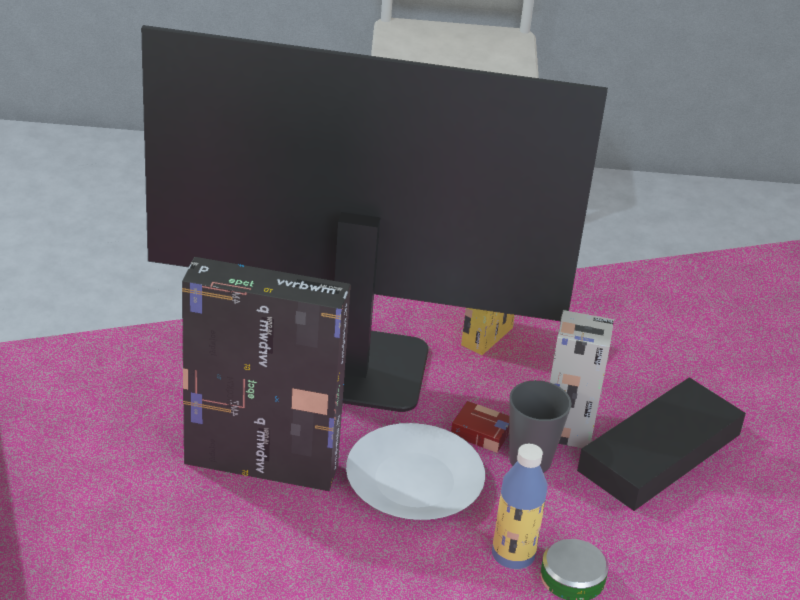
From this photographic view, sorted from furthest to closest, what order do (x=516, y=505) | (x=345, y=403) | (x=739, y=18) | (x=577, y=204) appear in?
(x=739, y=18)
(x=345, y=403)
(x=577, y=204)
(x=516, y=505)

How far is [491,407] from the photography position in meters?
2.316

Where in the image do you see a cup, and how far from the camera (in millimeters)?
(537, 418), 2226 millimeters

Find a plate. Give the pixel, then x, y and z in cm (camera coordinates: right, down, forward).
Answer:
[415,471], at (2.1, 23.7, 219.0)

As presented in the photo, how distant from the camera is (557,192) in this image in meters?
2.126

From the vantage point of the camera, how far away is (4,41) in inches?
175.82

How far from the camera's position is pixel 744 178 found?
4657mm

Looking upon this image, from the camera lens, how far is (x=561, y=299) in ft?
7.318

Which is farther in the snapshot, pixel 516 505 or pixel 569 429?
pixel 569 429

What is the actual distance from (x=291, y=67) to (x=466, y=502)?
24.54 inches

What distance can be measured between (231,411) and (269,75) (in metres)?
0.446

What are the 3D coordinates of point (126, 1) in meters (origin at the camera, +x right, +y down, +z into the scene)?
(-0.757, -0.826, 4.378)

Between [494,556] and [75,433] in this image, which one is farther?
[75,433]

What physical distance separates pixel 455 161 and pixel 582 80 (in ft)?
8.003

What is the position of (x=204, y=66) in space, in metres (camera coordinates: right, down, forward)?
(-0.258, -0.308, 2.088)

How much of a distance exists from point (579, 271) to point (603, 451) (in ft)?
1.595

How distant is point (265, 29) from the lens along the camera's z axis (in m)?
4.416

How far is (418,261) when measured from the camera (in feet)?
7.304

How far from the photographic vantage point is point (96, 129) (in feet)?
15.145
